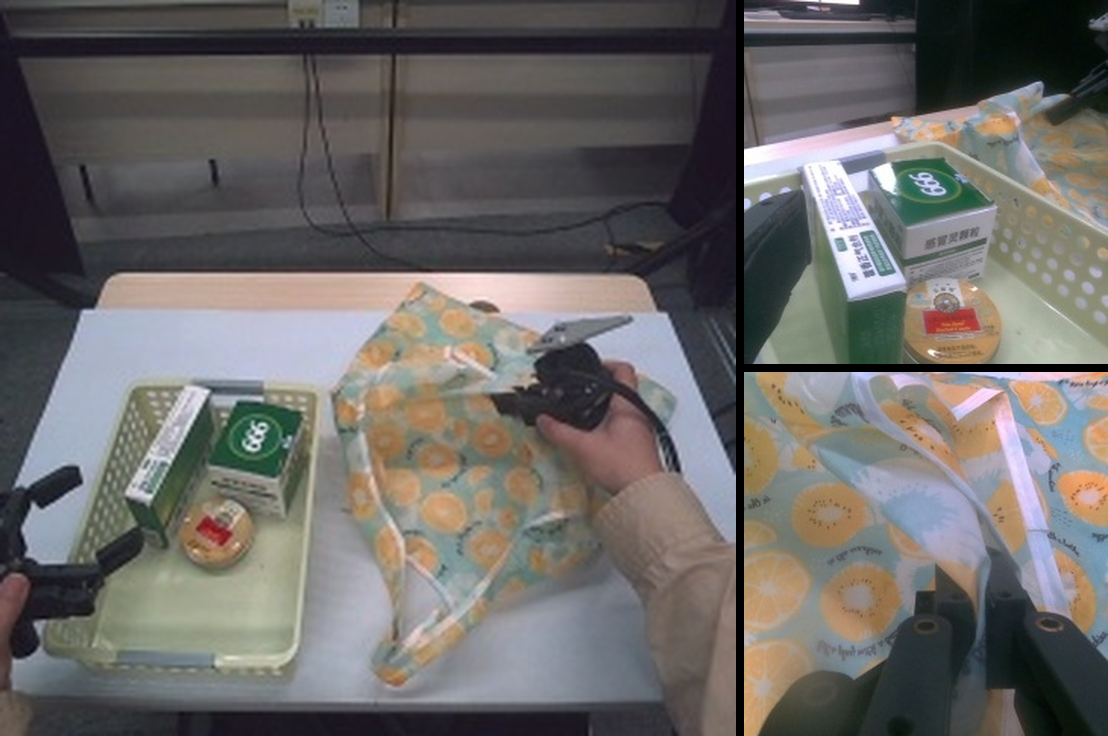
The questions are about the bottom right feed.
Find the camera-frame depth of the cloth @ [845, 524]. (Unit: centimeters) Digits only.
17.3
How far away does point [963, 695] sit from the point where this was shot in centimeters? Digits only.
8.4
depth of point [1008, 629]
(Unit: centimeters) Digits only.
7.9
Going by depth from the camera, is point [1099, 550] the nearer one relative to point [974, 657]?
no
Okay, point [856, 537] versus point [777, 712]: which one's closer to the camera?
point [777, 712]
